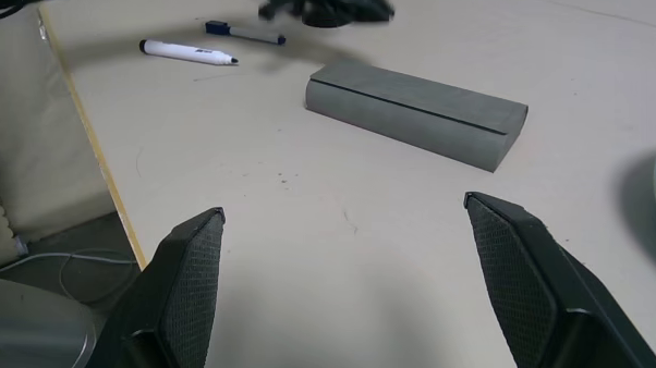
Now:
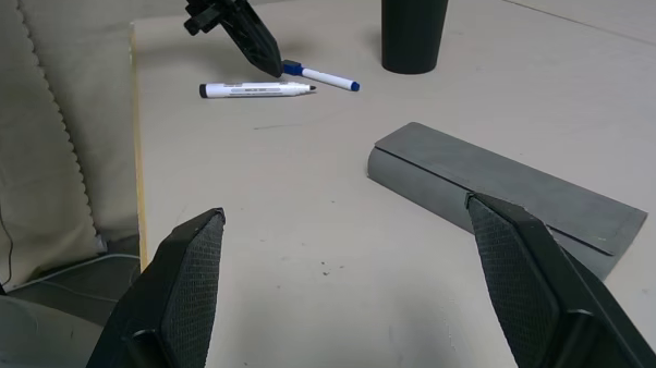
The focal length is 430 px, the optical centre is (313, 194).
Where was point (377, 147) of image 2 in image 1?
[313, 79]
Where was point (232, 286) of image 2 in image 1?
[205, 200]
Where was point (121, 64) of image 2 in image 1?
[20, 49]
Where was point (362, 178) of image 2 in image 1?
[300, 109]
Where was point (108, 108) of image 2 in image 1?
[11, 98]
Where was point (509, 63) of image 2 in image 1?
[412, 15]
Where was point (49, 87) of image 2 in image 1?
out of view
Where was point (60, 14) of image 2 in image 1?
out of view
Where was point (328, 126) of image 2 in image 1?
[263, 73]
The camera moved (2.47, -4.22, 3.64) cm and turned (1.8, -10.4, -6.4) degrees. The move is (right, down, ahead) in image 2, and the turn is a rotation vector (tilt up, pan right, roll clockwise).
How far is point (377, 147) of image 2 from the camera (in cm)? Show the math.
In image 1: (313, 79)
Lens distortion: small
Corrected for the turn = (313, 79) rotated by (-1.8, 10.4, 6.4) degrees = (404, 96)
Parallax in y = 96 - 147 = -51 px
Pixels from centre = 96 - 194 = -98 px
Depth = (focal length * move down - pixels from centre * move ahead) / parallax = (430 * (-4.22) - (-98) * 3.64) / (-51) = (-1814.6 - (-356.72)) / (-51) = -1457.88 / (-51) = 28.6 cm
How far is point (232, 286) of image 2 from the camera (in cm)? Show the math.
In image 1: (205, 200)
Lens distortion: small
Corrected for the turn = (205, 200) rotated by (-1.8, 10.4, 6.4) degrees = (284, 206)
Parallax in y = 206 - 286 = -80 px
Pixels from centre = 206 - 194 = 12 px
Depth = (focal length * move down - pixels from centre * move ahead) / parallax = (430 * (-4.22) - 12 * 3.64) / (-80) = (-1814.6 - 43.68) / (-80) = -1858.28 / (-80) = 23.2 cm
